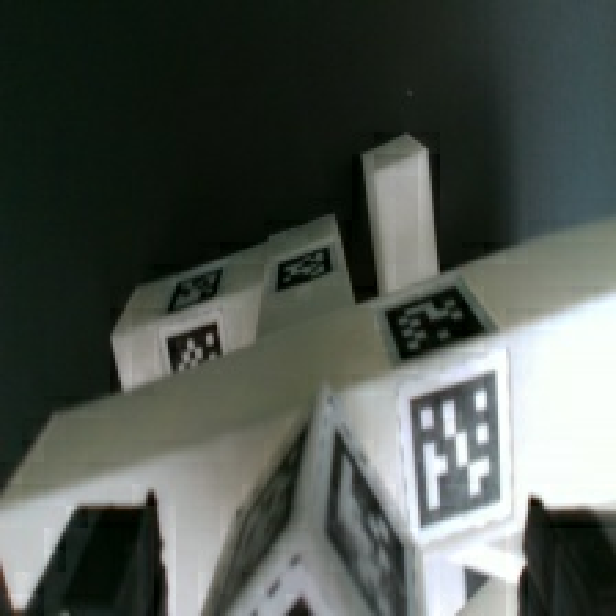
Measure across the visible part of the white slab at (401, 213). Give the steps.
Real span ~ 2.3 cm
Edge pixels: (371, 217), (434, 210)
Span in the image = sqrt((434 - 371)**2 + (217 - 210)**2) = 63 px
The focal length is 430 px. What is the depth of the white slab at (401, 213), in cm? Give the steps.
Depth = focal length * real span / span in the image = 430 * 2.3 / 63 = 15.7 cm
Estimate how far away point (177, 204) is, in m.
0.190
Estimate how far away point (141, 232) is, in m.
0.191
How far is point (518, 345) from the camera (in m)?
0.100
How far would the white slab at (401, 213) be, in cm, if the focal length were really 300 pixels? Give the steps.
Depth = focal length * real span / span in the image = 300 * 2.3 / 63 = 11.0 cm
